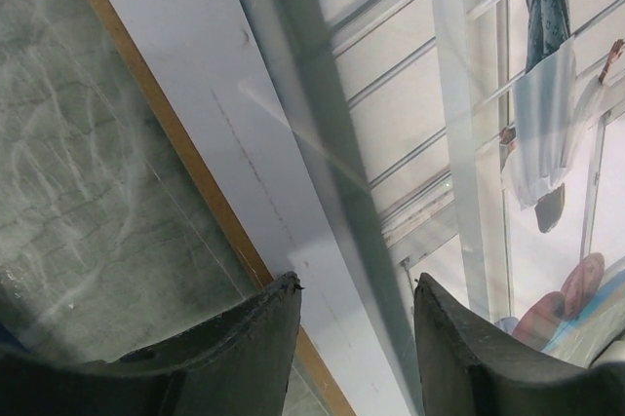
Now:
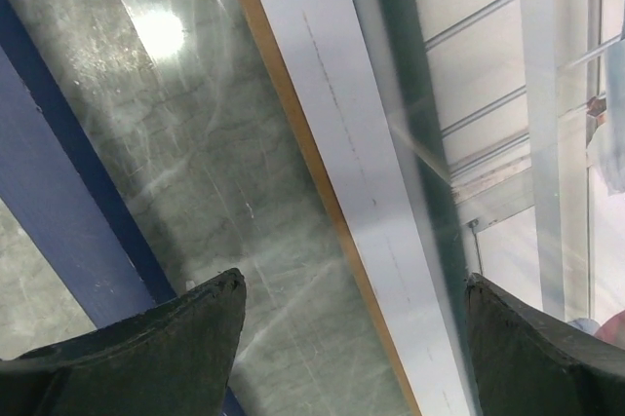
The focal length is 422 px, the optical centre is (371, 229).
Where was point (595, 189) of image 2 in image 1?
[509, 207]
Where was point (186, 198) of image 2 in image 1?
[98, 308]
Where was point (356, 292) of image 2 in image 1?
[299, 350]
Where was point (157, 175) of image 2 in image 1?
[58, 298]
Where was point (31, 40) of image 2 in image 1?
out of view
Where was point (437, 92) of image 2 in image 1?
[363, 151]
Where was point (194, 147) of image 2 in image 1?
[100, 254]
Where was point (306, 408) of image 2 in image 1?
out of view
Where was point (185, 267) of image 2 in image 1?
hidden
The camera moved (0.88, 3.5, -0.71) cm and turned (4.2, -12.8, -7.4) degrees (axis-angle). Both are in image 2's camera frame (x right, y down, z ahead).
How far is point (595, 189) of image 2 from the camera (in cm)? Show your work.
Match in image 1: (509, 207)
Lens distortion: small
Without the rotation = (509, 207) rotated by (-4.2, 12.8, 7.4) degrees = (623, 264)
Disparity in y = 264 − 189 = 75 px
Pixels from centre = 264 − 229 = 35 px
Depth = (focal length × move down − pixels from centre × move ahead) ÷ disparity = (422 × 3.5 − 35 × (-0.71)) ÷ 75 = (1477 − (-24.85)) ÷ 75 = 1501.85 ÷ 75 = 20.0 cm
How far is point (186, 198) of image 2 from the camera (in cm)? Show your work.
Match in image 1: (98, 308)
Lens distortion: small
Without the rotation = (98, 308) rotated by (-4.2, 12.8, 7.4) degrees = (205, 303)
Disparity in y = 303 − 198 = 105 px
Pixels from centre = 303 − 229 = 74 px
Depth = (focal length × move down − pixels from centre × move ahead) ÷ disparity = (422 × 3.5 − 74 × (-0.71)) ÷ 105 = (1477 − (-52.54)) ÷ 105 = 1529.54 ÷ 105 = 14.6 cm
